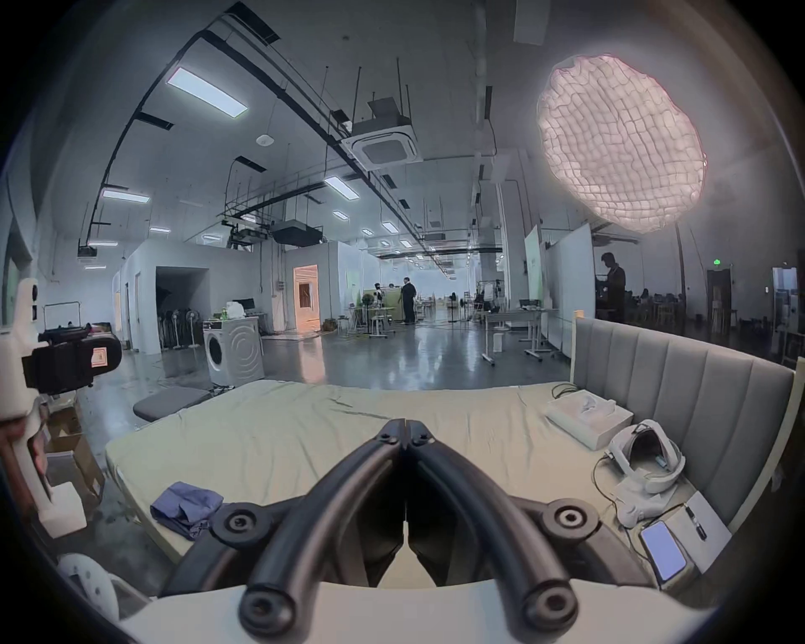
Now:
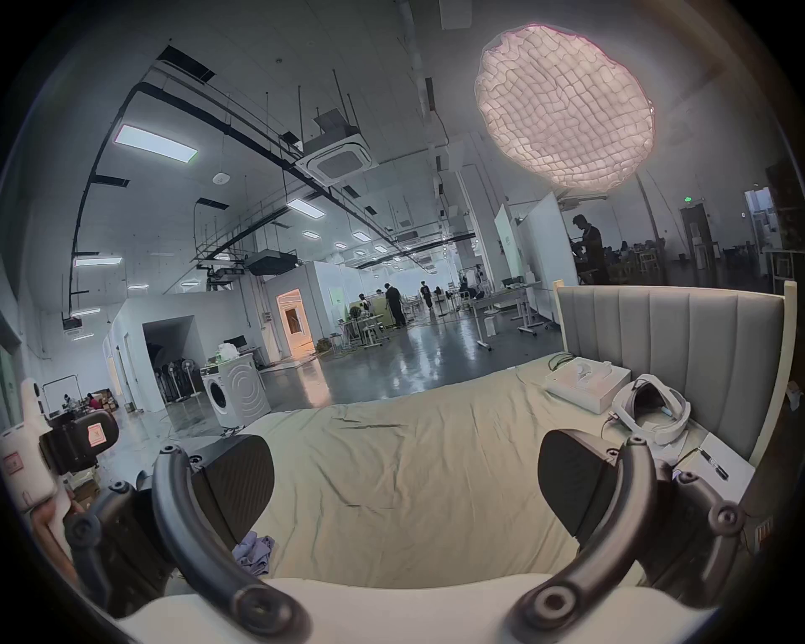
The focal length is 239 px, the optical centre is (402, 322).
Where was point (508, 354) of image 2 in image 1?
[510, 373]
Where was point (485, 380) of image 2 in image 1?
[485, 392]
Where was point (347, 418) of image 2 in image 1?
[339, 401]
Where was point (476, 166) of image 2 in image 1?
[518, 183]
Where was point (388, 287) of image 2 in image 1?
[406, 282]
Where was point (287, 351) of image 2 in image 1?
[292, 323]
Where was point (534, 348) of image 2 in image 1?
[537, 373]
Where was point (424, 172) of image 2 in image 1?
[465, 178]
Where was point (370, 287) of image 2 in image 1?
[387, 279]
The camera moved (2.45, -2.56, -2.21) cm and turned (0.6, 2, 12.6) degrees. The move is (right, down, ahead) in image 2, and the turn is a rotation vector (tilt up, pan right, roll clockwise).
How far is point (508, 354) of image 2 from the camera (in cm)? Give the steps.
Same point in image 1: (510, 373)
Lens distortion: too large to triangulate
Estimated depth ≈ 279.1 cm
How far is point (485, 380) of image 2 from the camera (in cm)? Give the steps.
Same point in image 1: (485, 392)
Lens distortion: small
With the camera's turn undone = (485, 392) rotated by (-0.6, -2, -12.6) degrees = (489, 375)
Parallax in y = 375 - 380 = -5 px, too small to triangulate
Estimated depth ≈ 114.9 cm
